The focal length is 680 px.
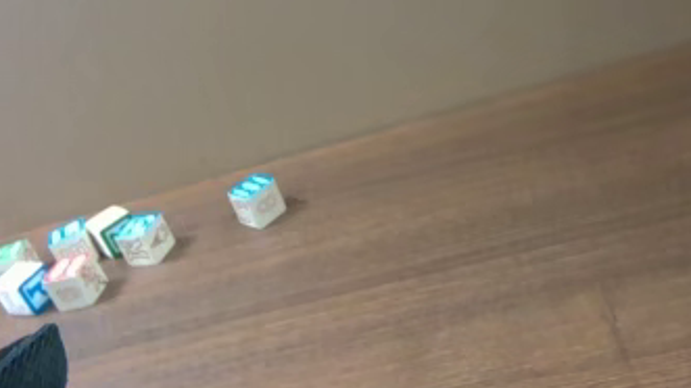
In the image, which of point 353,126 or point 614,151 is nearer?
point 614,151

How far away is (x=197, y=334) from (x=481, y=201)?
0.21 metres

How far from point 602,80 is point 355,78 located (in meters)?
0.22

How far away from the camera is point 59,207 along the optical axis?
696 millimetres

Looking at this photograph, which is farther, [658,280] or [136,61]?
[136,61]

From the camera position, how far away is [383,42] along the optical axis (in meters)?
0.59

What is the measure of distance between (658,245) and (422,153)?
0.749 ft

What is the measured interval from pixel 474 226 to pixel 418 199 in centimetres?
6.4

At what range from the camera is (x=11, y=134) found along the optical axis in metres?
0.65

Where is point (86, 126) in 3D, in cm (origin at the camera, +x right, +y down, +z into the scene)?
(-24.0, -6.5, 64.5)

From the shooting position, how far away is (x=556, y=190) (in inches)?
17.78

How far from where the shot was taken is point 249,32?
58.8 centimetres

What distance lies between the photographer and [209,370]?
16.43 inches

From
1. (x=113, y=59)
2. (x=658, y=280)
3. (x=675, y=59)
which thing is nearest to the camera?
(x=658, y=280)

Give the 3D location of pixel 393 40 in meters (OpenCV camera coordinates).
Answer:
(0.043, -0.136, 0.588)

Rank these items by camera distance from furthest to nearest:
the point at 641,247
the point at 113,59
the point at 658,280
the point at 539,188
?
the point at 113,59 → the point at 539,188 → the point at 641,247 → the point at 658,280

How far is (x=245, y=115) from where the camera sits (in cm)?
63.3

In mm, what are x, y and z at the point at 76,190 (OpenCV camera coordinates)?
(-262, -5, 685)

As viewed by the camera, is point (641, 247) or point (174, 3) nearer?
point (641, 247)

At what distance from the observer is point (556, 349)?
33.9 cm

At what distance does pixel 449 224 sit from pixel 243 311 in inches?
5.82

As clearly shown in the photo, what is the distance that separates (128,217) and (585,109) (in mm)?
384

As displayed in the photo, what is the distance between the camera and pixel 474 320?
1.233 feet
